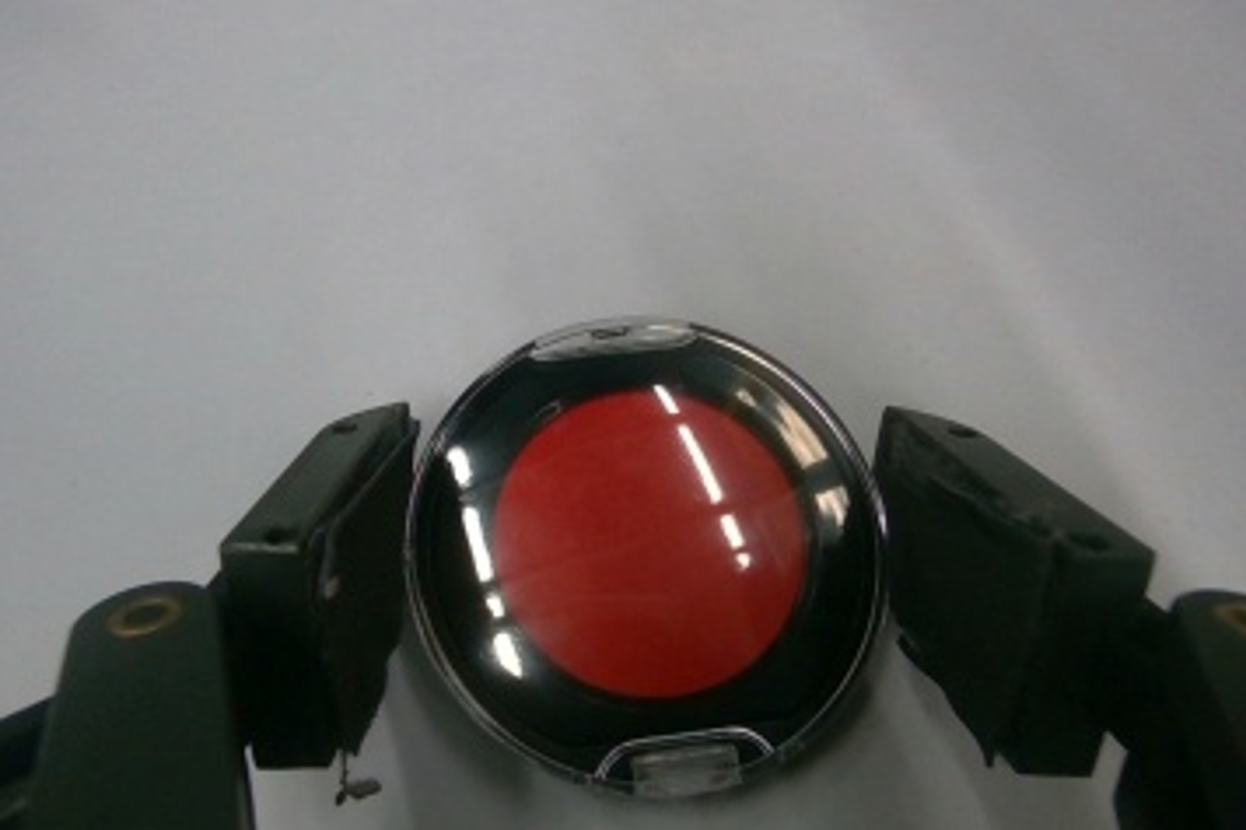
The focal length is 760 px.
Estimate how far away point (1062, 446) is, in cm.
11.0
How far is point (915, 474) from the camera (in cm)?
8.3
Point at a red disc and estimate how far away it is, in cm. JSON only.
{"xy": [645, 548], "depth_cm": 8.4}
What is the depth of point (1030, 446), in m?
0.110
